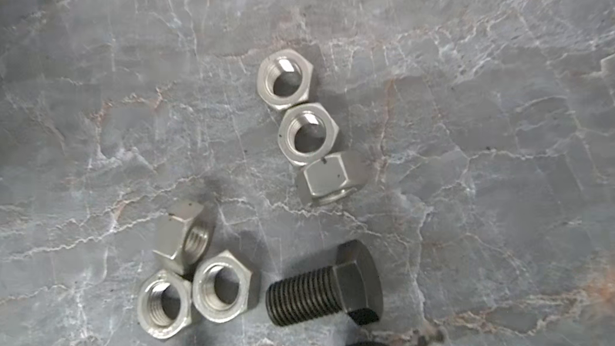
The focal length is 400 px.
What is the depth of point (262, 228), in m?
0.169
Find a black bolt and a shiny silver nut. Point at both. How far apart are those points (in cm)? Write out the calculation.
Black bolt: at (335, 288), depth ≈ 13.6 cm
Shiny silver nut: at (284, 70), depth ≈ 17.7 cm
Difference across the image ≈ 8.0 cm
Depth difference = 17.7 − 13.6 = 4.1 cm
Straight-line distance = √(difference across the image² + depth difference²) = √(8.0² + 4.1²) = 9.0 cm
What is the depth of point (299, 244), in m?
0.164
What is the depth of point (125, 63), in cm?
20.8
